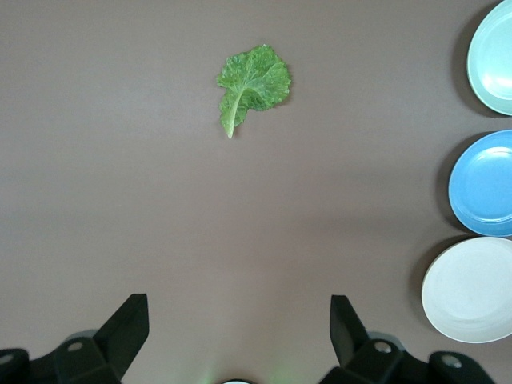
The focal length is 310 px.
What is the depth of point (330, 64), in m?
0.557
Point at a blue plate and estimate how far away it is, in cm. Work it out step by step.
Position in the image: (481, 179)
Edge pixels: (480, 139), (480, 234)
Apparent span = 234 - 139 = 95 px
Actual span ≈ 17.9 cm
Depth = focal length × actual span / apparent span = 310 × 17.9 / 95 = 58.4 cm
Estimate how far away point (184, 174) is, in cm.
60.8
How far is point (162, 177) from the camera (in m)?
0.611
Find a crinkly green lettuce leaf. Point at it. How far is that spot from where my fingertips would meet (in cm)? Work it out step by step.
Where the fingertips would meet: at (239, 312), depth ≈ 16.4 cm
Crinkly green lettuce leaf: at (254, 78), depth ≈ 55.4 cm
Forward = object depth - fingertip depth = 55.4 - 16.4 = 39.0 cm
Right of the fingertips ≈ 0.4 cm
Down from the fingertips ≈ -27.3 cm
Distance = √(forward² + right² + down²) = √(39.0² + 0.4² + (-27.3)²) = 47.6 cm
